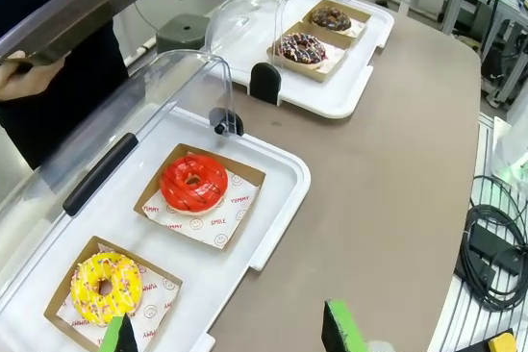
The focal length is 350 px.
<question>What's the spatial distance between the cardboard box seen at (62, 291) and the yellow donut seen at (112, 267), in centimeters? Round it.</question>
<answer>I get 8 cm.</answer>
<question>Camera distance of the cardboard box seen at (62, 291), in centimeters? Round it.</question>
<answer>Roughly 42 cm from the viewpoint.</answer>
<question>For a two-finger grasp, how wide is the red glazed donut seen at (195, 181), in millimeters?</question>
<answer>Roughly 92 mm.</answer>
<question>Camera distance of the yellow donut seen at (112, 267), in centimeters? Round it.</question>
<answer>Estimated at 42 cm.</answer>
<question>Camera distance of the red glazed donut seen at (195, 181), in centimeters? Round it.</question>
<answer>About 49 cm.</answer>
